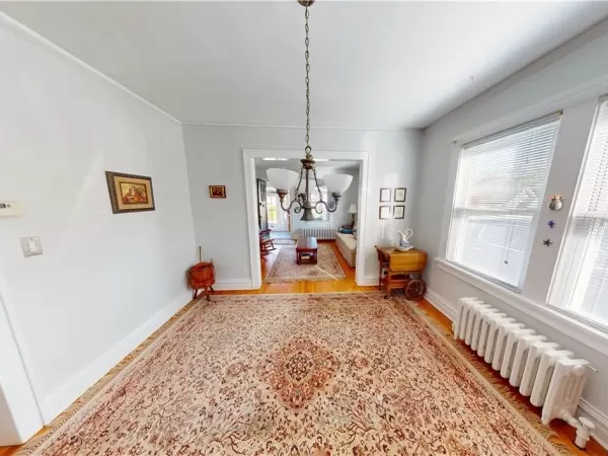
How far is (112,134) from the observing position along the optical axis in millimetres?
1909

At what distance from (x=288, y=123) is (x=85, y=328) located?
108 inches

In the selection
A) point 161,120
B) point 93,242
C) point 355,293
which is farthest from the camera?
point 355,293

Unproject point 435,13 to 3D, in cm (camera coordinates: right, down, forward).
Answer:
(72, -115, 105)

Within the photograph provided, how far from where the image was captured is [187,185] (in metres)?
2.87

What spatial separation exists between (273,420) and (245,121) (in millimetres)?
2942

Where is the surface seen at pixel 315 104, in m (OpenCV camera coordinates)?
(0.16, -1.29, 2.15)

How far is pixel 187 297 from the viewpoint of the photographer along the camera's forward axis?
114 inches

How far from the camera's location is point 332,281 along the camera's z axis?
3.37 metres

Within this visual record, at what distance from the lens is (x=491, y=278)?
1.79 metres

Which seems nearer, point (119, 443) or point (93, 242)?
point (119, 443)

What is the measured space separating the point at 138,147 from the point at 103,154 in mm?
370

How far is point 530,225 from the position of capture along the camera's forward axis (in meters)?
1.47

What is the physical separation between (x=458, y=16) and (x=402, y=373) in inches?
93.7

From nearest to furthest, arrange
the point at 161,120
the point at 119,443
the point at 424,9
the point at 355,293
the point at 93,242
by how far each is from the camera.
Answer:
1. the point at 424,9
2. the point at 119,443
3. the point at 93,242
4. the point at 161,120
5. the point at 355,293

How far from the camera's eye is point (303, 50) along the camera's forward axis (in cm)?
139

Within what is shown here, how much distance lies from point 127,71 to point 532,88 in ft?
10.1

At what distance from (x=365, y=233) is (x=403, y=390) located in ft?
6.29

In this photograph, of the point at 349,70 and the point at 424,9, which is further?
the point at 349,70

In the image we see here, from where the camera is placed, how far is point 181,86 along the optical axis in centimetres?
191

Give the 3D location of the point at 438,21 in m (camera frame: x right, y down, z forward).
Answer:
(0.77, -1.16, 1.10)

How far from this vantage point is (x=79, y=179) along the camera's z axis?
166 centimetres
